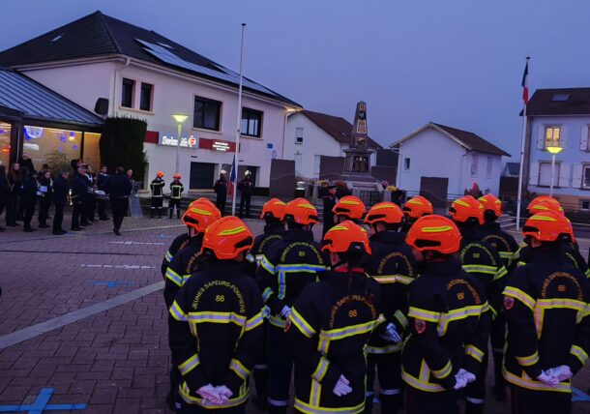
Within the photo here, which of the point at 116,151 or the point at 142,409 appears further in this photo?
the point at 116,151

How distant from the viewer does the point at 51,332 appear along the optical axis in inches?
269

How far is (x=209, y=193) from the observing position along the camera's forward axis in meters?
30.2

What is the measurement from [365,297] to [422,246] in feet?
1.80

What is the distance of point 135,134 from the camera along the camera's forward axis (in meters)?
23.3

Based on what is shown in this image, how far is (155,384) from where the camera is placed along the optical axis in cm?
544

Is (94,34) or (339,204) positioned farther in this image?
(94,34)

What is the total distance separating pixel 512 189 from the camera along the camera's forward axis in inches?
1996

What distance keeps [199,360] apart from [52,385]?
8.65ft

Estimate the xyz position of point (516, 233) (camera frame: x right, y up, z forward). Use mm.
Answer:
(9970, -1195, 24625)

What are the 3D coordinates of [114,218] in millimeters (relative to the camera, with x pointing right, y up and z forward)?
(-5264, -325, 16000)

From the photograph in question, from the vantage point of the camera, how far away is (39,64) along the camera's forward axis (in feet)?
89.2

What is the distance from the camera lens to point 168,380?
5590 millimetres

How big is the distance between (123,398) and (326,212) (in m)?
11.2

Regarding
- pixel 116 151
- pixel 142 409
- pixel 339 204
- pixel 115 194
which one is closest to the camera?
pixel 142 409

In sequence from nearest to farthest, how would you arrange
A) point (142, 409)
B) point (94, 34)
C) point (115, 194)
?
point (142, 409)
point (115, 194)
point (94, 34)

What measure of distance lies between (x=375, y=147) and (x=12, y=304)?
52.1 m

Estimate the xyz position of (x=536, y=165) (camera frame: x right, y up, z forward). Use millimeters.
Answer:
(19588, 3337, 44500)

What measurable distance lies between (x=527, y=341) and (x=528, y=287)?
0.37 meters

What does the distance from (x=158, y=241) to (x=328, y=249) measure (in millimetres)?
12698

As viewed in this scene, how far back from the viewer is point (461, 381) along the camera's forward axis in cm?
365

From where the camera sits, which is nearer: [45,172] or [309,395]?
[309,395]

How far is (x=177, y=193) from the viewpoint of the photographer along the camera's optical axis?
21.2 metres
